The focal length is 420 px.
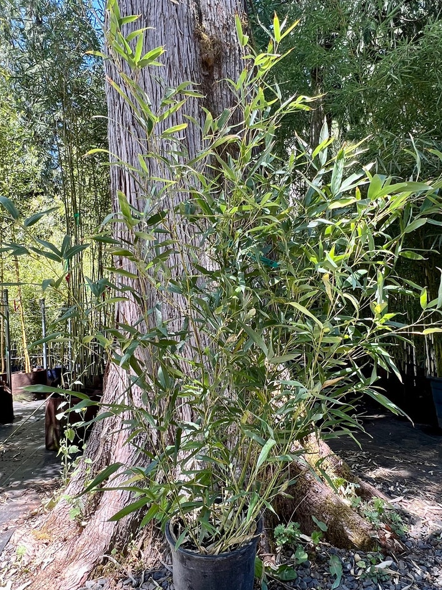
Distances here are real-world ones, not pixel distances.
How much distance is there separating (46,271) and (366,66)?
416 cm

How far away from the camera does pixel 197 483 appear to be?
3.57 feet

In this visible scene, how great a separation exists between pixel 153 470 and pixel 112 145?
1108mm

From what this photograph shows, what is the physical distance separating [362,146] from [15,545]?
2.58 meters

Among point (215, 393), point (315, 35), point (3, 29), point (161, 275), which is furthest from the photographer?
point (3, 29)

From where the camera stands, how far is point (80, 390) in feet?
8.98

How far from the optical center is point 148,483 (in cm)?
104

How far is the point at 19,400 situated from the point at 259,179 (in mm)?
4741

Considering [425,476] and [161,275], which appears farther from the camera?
[425,476]

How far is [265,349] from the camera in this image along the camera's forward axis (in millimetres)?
796

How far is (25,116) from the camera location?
3470 mm

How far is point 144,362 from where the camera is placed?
1094 mm

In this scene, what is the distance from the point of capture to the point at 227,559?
1023 mm

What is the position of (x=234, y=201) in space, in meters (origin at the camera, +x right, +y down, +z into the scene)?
(0.03, -0.20, 0.92)

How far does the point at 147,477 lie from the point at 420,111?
229 cm

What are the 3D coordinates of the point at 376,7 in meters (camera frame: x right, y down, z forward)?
(1.18, -2.16, 3.22)

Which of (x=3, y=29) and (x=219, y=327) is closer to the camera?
(x=219, y=327)

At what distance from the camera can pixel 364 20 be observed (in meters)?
2.73

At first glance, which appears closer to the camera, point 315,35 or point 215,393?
point 215,393

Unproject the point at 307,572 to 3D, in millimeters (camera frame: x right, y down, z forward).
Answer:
(273, 879, 1316)

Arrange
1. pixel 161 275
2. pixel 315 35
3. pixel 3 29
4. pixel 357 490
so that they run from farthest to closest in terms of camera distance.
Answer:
pixel 3 29
pixel 315 35
pixel 357 490
pixel 161 275

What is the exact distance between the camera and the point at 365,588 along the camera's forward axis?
1265 mm

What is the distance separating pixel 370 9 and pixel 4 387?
4001 millimetres
